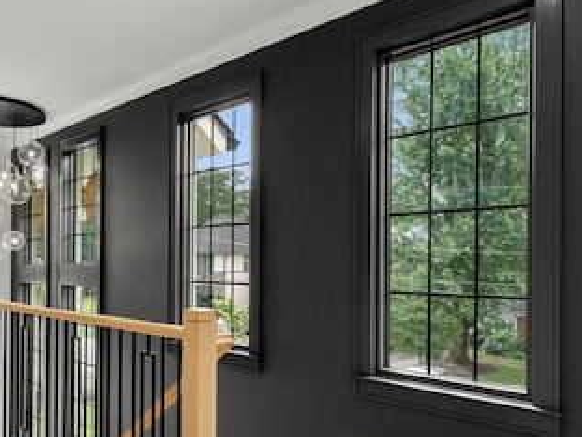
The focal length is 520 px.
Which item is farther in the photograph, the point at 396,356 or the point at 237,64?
the point at 237,64

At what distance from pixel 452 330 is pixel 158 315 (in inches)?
90.1

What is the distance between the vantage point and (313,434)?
9.69 ft

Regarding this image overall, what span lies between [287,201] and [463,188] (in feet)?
3.37

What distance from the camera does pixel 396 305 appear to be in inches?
110

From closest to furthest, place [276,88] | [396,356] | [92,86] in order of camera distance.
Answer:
1. [396,356]
2. [276,88]
3. [92,86]

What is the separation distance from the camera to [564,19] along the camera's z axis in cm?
237

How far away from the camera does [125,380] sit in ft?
15.0

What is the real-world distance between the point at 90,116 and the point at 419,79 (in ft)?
11.1

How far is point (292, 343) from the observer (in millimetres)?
3101

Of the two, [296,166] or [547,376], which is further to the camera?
[296,166]

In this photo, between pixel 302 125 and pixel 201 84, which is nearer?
pixel 302 125

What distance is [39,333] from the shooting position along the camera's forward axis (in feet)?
17.4

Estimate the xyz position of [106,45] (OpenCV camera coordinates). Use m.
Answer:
(-1.30, -1.20, 3.60)

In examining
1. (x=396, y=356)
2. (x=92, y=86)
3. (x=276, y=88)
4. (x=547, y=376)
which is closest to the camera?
(x=547, y=376)

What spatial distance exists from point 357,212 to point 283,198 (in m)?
0.56

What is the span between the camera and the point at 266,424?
3.19m

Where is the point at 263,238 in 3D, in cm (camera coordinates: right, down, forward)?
(-19, 14, 331)

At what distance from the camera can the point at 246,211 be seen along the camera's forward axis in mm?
3570

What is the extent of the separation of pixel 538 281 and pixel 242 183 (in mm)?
1969

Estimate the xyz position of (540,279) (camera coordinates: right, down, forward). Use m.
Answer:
(1.04, 0.27, 2.31)

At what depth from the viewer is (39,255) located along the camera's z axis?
565cm

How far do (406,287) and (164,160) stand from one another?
225 centimetres
